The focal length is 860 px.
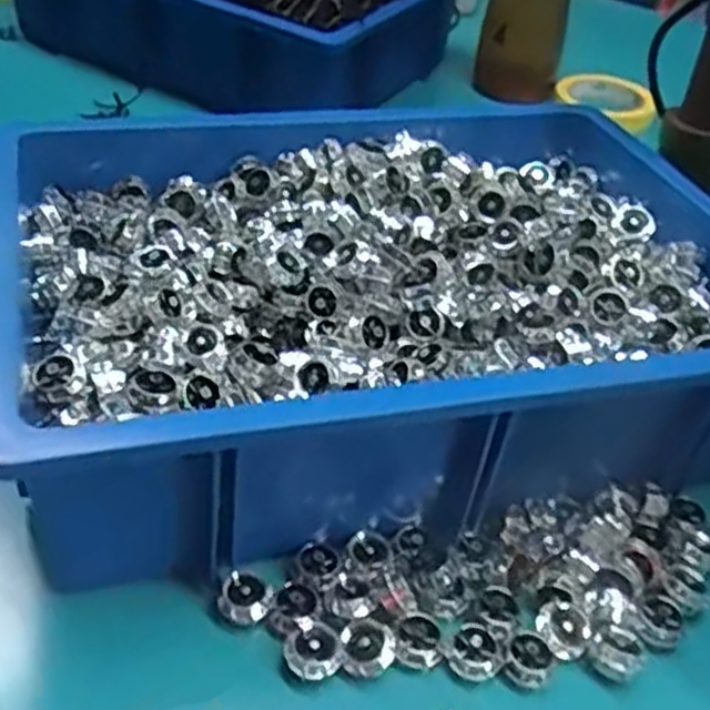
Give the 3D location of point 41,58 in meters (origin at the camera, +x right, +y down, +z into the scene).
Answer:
(-0.404, -0.383, 1.073)

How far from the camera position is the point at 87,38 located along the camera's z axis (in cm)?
100.7

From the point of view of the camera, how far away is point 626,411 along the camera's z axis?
1.394 ft

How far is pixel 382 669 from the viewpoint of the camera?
38.6 centimetres

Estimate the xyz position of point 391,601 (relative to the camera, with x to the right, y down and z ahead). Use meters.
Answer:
(0.017, 0.115, 0.406)

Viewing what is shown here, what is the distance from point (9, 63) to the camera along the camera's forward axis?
1.18 meters

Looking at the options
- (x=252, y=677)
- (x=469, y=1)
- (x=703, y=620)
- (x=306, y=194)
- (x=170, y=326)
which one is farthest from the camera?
(x=469, y=1)

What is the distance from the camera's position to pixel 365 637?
1.274 feet

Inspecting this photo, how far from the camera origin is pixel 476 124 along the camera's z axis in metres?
0.64

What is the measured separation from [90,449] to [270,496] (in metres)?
0.09

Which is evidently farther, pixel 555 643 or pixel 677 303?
pixel 677 303

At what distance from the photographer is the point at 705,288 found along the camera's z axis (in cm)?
53.6

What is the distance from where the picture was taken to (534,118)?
0.65 metres

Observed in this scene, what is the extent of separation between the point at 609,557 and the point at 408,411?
0.472 feet

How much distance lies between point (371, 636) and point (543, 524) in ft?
0.38

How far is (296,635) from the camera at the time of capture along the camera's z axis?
0.39 meters

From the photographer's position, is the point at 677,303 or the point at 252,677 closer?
the point at 252,677

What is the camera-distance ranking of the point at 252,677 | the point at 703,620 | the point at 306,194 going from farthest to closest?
the point at 306,194 → the point at 703,620 → the point at 252,677

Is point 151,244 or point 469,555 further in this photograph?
point 151,244

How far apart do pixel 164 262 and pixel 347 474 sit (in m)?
0.18

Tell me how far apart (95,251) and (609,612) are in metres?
0.36

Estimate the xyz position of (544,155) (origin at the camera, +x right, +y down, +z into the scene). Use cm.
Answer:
(15.0, -15.8, 67.7)

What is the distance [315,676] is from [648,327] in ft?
0.89
